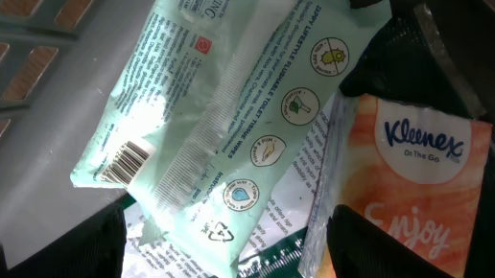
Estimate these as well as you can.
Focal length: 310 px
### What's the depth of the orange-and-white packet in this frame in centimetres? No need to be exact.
10

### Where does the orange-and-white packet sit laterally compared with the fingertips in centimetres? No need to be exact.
right: 6

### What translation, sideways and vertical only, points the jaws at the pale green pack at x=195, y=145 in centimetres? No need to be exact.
left: 1 / up: 1

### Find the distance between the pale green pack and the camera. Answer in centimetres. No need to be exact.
11

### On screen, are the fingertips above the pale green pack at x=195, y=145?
no

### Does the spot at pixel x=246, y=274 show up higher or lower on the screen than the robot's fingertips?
lower

